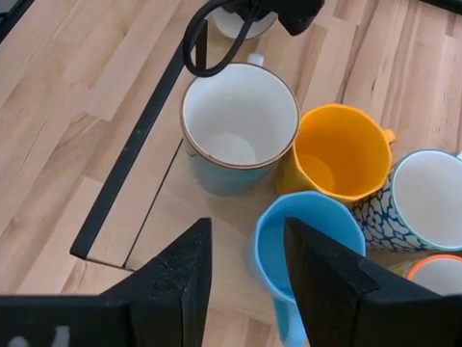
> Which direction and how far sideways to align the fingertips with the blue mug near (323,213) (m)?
0.078 meters to the right.
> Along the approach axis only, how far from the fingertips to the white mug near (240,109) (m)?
Approximately 0.184 meters.
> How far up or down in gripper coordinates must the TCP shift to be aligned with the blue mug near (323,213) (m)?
0.070 meters down.
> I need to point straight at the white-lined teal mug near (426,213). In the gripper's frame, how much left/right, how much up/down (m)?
0.155 meters to the right; 0.062 meters down.
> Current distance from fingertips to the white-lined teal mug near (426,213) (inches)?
Approximately 8.3 inches.
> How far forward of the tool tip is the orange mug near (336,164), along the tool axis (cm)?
Approximately 23.2 centimeters.
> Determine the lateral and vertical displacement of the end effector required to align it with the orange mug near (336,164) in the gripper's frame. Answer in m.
0.116 meters to the right; 0.055 meters down.
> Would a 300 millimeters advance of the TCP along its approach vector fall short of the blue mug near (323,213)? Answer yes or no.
No.
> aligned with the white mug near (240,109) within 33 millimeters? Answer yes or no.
Yes.
